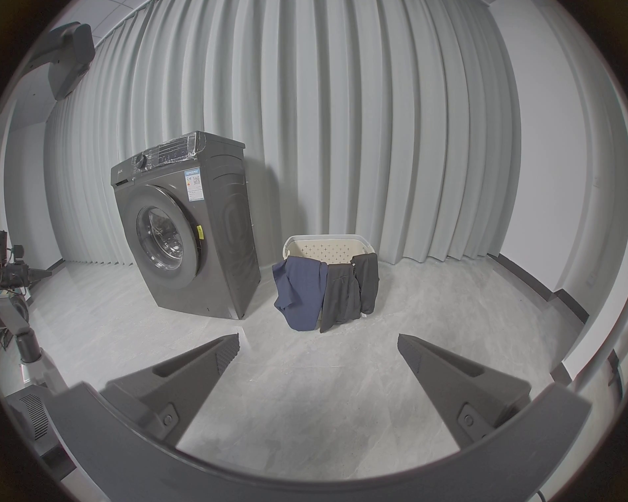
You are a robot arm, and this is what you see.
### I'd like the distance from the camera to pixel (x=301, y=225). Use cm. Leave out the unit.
119.6

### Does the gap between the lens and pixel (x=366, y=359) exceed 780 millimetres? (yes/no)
No

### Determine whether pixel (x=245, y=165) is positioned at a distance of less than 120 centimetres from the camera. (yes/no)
Yes

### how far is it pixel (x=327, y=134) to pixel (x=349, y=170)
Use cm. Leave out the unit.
25.6

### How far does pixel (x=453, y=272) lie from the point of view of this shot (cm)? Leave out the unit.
112.9

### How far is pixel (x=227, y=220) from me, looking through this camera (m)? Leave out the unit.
0.679

